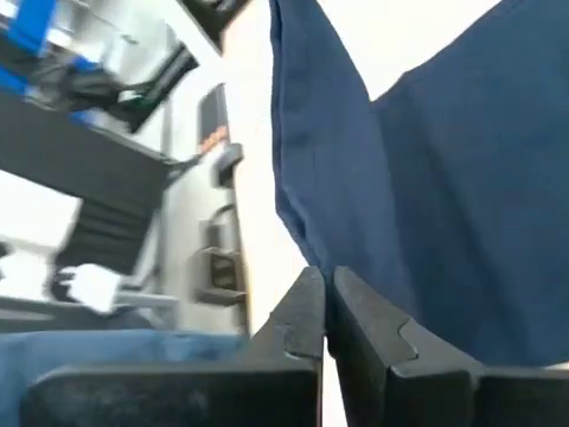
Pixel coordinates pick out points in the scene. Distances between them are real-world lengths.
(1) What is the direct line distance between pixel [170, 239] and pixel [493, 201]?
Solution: 196.7 cm.
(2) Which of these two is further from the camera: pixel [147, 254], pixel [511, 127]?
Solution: Pixel [147, 254].
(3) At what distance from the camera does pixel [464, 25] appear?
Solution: 28.1 cm.
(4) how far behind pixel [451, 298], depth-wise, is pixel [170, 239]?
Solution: 181.8 cm.
